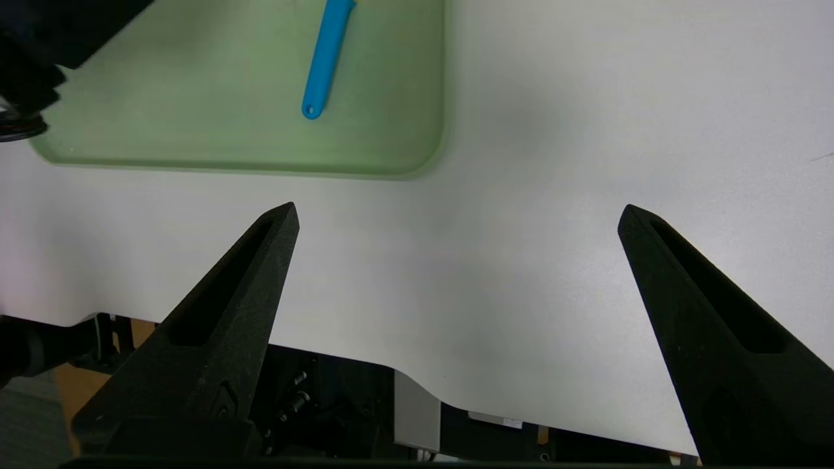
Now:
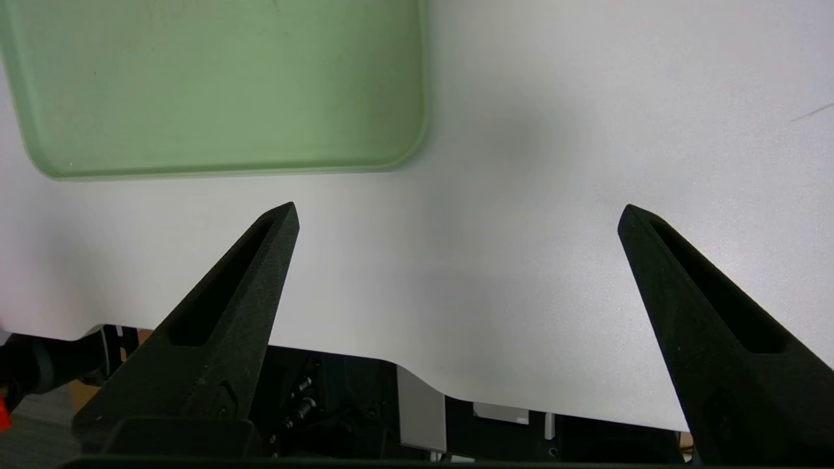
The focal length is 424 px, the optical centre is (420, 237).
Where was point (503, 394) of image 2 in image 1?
[503, 405]
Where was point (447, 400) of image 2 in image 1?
[443, 404]
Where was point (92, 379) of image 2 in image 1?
[82, 362]
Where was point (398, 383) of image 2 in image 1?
[395, 383]
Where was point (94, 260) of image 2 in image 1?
[93, 249]
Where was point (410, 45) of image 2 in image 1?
[431, 55]
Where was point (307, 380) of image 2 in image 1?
[303, 374]
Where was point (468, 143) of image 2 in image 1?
[485, 158]
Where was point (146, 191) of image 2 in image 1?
[151, 183]
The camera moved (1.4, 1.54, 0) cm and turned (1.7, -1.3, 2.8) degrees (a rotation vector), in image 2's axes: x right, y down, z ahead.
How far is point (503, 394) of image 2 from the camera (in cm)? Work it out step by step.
In image 1: (503, 405)
Lens distortion: small
With the camera's turn undone = (503, 405) rotated by (-1.7, 1.3, -2.8) degrees = (523, 416)
Shift in y = 416 - 394 = 22 px
Pixels from centre = 416 - 237 = 179 px
Depth = (focal length * move down - pixels from centre * move ahead) / shift = (424 * 1.54 - 179 * 0) / 22 = (652.96 - 0) / 22 = 652.96 / 22 = 29.7 cm
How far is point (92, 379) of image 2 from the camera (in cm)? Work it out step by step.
In image 1: (82, 362)
Lens distortion: small
With the camera's turn undone = (82, 362) rotated by (-1.7, 1.3, -2.8) degrees = (101, 390)
Shift in y = 390 - 379 = 11 px
Pixels from centre = 390 - 237 = 153 px
Depth = (focal length * move down - pixels from centre * move ahead) / shift = (424 * 1.54 - 153 * 0) / 11 = (652.96 - 0) / 11 = 652.96 / 11 = 59.4 cm
